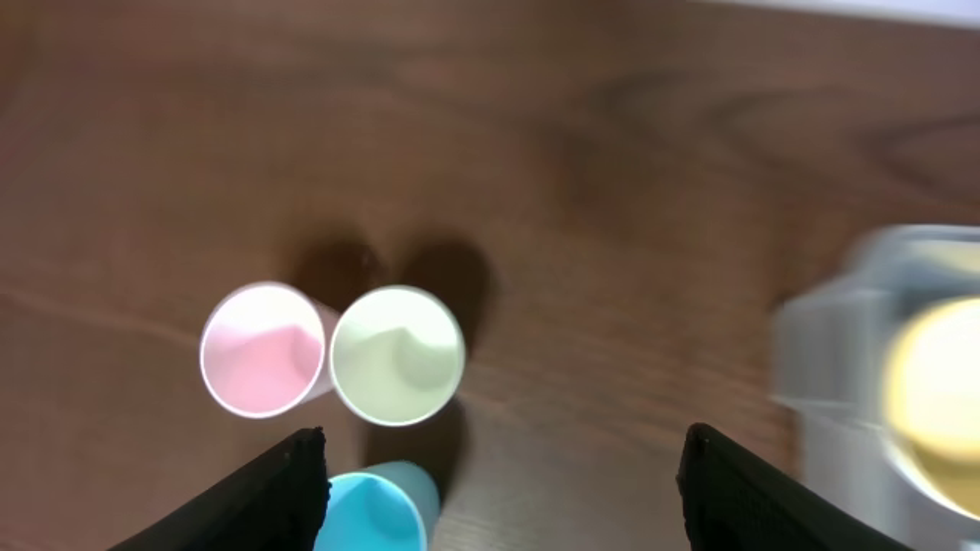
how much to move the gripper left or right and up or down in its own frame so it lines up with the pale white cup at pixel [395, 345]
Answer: It's 6.3 cm to the left and 11.0 cm down.
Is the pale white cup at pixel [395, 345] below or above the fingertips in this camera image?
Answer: The pale white cup at pixel [395, 345] appears above the fingertips in the camera image.
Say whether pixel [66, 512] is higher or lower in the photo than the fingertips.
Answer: Pixel [66, 512] is lower in the photo.
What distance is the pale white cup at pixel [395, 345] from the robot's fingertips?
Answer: It measures 23.6 cm.
